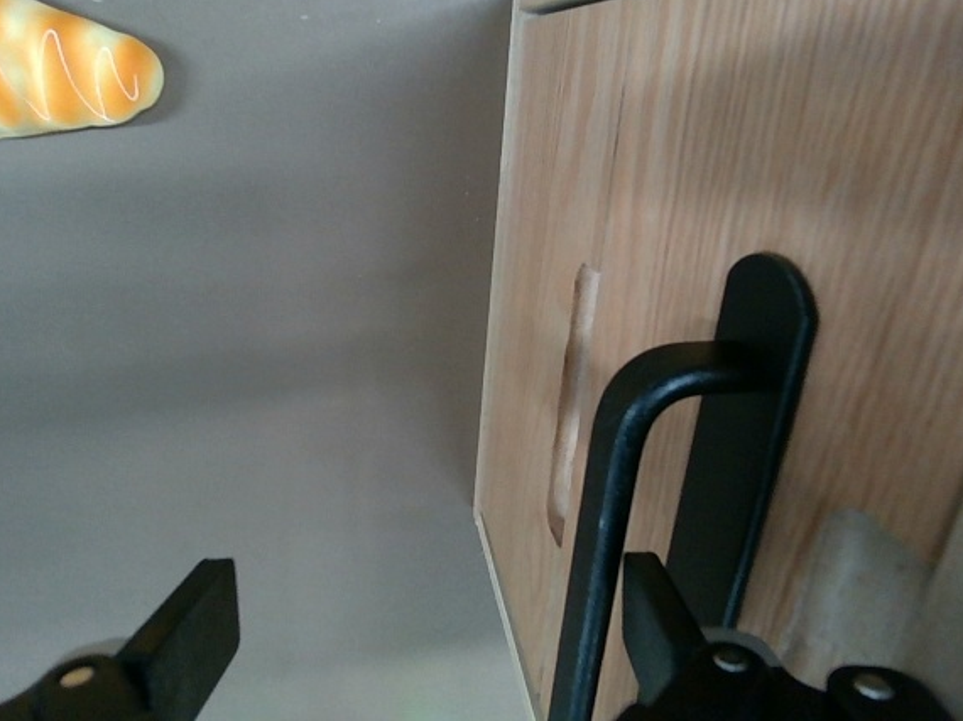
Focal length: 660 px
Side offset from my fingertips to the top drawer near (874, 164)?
7.9 centimetres to the right.
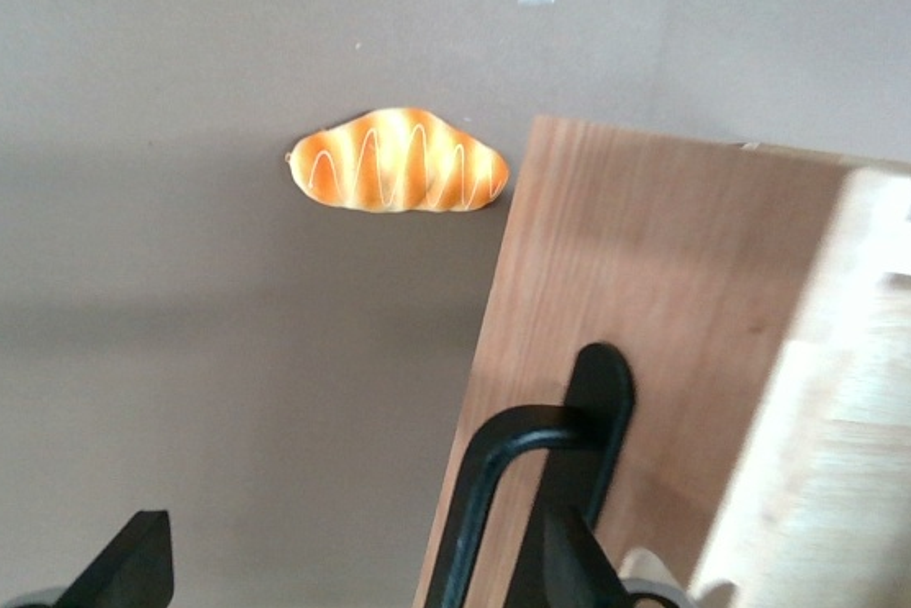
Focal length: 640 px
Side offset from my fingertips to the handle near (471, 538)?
3.1 centimetres to the right.
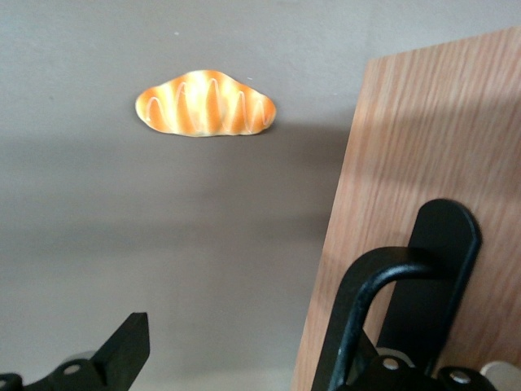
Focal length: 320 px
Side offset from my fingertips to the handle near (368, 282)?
5.0 centimetres to the right.
